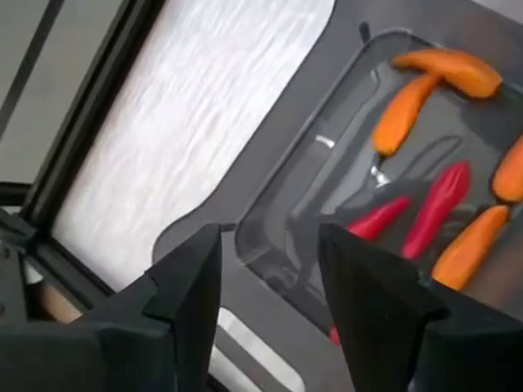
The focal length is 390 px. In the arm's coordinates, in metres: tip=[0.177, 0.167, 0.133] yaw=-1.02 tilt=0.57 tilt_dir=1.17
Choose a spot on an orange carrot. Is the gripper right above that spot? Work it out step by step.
Orange carrot: pixel (518, 170)
Where the gripper would land: (334, 233)
Gap right in the picture ≈ 0.095 m
Gap up in the picture ≈ 0.033 m
Picture right, in the arm's axes = (cos(yaw), sin(yaw)) = (cos(-1.02), sin(-1.02)) = (0.523, -0.852)
Picture up, in the arm's axes = (-sin(yaw), cos(yaw)) = (0.852, 0.523)
Move = gap right × picture right + gap up × picture up = 0.095 × (0.523, -0.852) + 0.033 × (0.852, 0.523) = (0.078, -0.064) m
New position = tip + move = (0.177, 0.167) + (0.078, -0.064) = (0.255, 0.103) m
Length of the move = √(0.078² + (-0.064)²) = 0.101 m
Lined up (within 0.02 m)? 0.101 ≥ 0.02, so no
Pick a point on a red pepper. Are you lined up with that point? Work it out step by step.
Red pepper: pixel (449, 188)
Where the gripper would land: (334, 233)
Gap right in the picture ≈ 0.062 m
Gap up in the picture ≈ 0.025 m
Picture right, in the arm's axes = (cos(yaw), sin(yaw)) = (cos(-1.02), sin(-1.02)) = (0.523, -0.852)
Picture up, in the arm's axes = (-sin(yaw), cos(yaw)) = (0.852, 0.523)
Move = gap right × picture right + gap up × picture up = 0.062 × (0.523, -0.852) + 0.025 × (0.852, 0.523) = (0.054, -0.040) m
New position = tip + move = (0.177, 0.167) + (0.054, -0.040) = (0.231, 0.127) m
Length of the move = √(0.054² + (-0.040)²) = 0.067 m
Lined up (within 0.02 m)? 0.067 ≥ 0.02, so no
